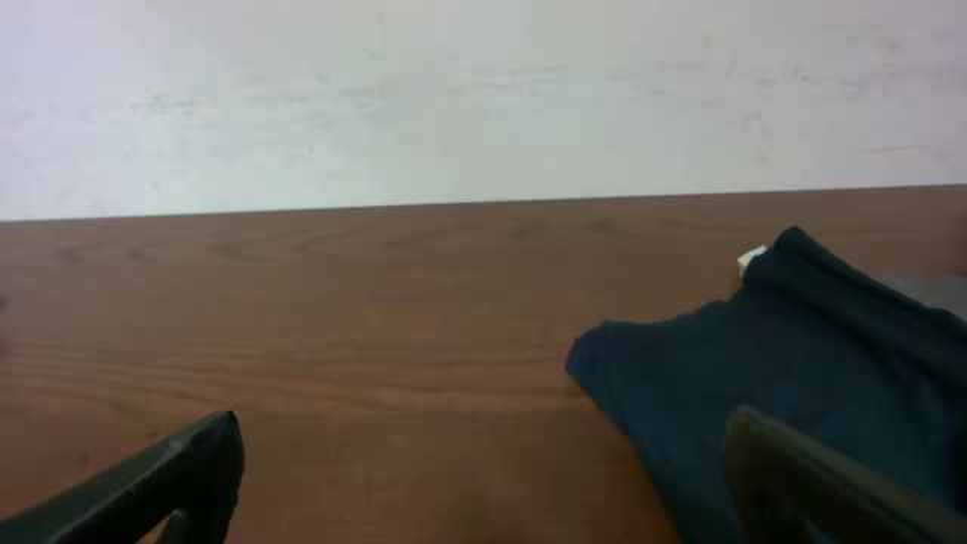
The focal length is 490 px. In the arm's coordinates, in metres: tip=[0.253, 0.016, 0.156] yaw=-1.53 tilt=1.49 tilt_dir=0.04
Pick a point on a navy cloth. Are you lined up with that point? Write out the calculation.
Navy cloth: pixel (824, 349)
Spot straight below the gripper: below the image
Gap right in the image ≈ 0.221 m
Gap up in the image ≈ 0.196 m
Image right, in the arm's axes = (cos(yaw), sin(yaw)) = (cos(-1.53), sin(-1.53)) = (0.041, -0.999)
Image up, in the arm's axes = (-sin(yaw), cos(yaw)) = (0.999, 0.041)
Move = gap right × image right + gap up × image up = 0.221 × (0.041, -0.999) + 0.196 × (0.999, 0.041) = (0.205, -0.213) m
New position = tip + move = (0.253, 0.016) + (0.205, -0.213) = (0.458, -0.197) m
Length of the move = √(0.205² + (-0.213)²) = 0.296 m
Lined up (within 0.02 m)? 0.296 ≥ 0.02, so no
